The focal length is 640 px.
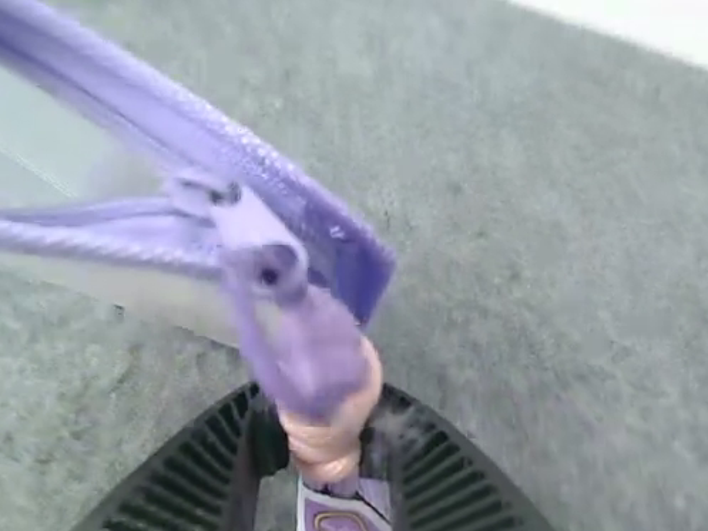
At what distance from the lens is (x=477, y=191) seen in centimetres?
34.7

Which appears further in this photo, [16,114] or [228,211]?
[16,114]

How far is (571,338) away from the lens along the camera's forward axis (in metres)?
0.297

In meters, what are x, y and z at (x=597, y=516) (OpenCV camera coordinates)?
(0.096, 0.099, 0.252)

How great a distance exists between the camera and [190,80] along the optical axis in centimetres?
39.8

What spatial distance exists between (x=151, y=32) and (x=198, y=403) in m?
0.265

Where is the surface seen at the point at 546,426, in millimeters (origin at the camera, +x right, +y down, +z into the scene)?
(82, 69, 273)

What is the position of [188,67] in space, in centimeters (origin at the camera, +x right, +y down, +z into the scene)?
(-10.3, -12.4, 40.4)

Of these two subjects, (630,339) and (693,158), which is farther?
(693,158)

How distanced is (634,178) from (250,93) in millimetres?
228

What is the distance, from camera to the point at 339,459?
0.117m

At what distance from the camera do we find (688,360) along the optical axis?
290 millimetres

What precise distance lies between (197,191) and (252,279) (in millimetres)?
16

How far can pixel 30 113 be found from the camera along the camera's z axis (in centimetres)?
38.2

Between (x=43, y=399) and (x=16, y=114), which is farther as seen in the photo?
(x=16, y=114)

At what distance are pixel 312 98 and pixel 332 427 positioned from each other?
30.6 centimetres

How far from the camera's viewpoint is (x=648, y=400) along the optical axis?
27.9 cm

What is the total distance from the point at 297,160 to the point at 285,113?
0.039m

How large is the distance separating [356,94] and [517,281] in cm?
15.6

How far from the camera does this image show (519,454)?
26.6cm

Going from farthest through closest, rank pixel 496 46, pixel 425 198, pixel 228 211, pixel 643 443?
pixel 496 46 → pixel 425 198 → pixel 643 443 → pixel 228 211

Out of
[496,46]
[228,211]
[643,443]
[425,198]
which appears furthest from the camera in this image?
[496,46]

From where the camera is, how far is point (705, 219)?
1.101 ft
